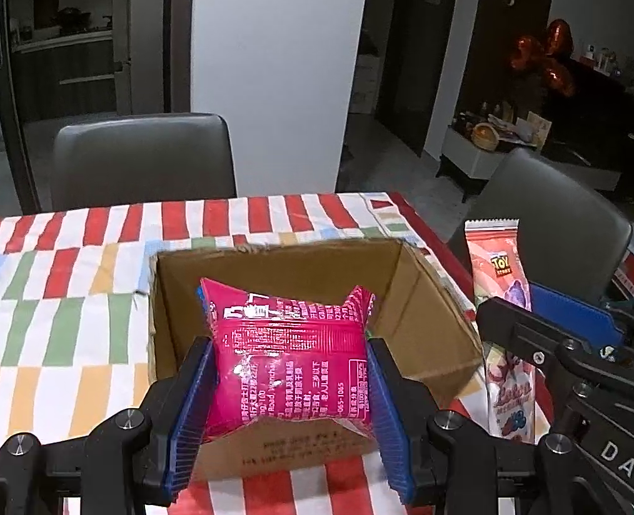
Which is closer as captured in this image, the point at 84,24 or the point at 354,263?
the point at 354,263

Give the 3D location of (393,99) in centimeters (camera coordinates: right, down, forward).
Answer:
(71.2, -142.2, 323.9)

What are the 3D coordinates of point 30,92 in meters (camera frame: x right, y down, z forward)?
(-2.455, -1.438, 2.415)

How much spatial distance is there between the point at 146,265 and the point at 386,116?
3.31 meters

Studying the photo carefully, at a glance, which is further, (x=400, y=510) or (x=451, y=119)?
(x=451, y=119)

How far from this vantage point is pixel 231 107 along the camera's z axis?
1.28 meters

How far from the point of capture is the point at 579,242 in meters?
0.67

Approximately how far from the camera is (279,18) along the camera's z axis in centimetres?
111.8

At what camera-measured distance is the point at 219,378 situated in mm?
107

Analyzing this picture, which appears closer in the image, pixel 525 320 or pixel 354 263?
pixel 525 320

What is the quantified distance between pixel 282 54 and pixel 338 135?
15.99 inches

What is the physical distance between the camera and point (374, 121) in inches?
136.12

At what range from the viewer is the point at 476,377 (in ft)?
1.40

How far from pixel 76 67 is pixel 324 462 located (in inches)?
135.22

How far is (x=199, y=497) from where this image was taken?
0.28 m

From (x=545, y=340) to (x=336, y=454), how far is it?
0.24 meters

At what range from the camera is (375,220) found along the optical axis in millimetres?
666

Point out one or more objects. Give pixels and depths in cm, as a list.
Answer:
- open cardboard box [424,319]: 34.1 cm
- puffy magenta snack bag [290,363]: 10.9 cm
